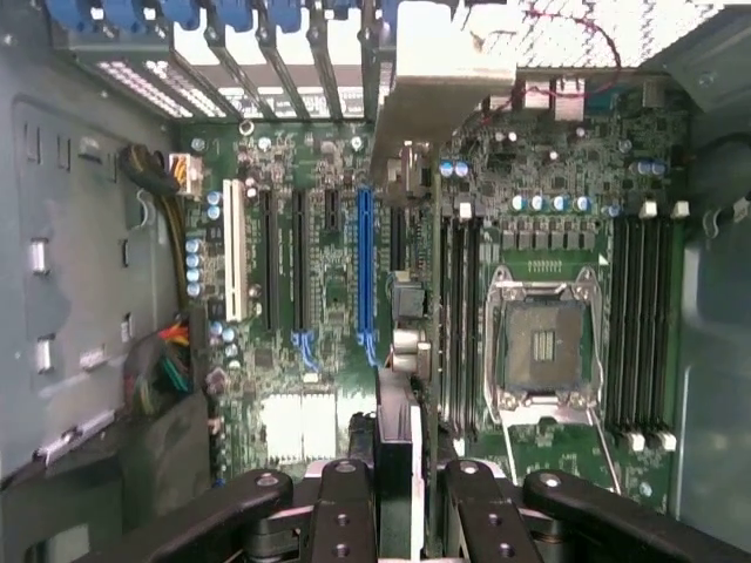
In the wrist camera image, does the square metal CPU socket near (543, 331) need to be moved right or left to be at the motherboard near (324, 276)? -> Left
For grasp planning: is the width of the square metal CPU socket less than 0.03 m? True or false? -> False
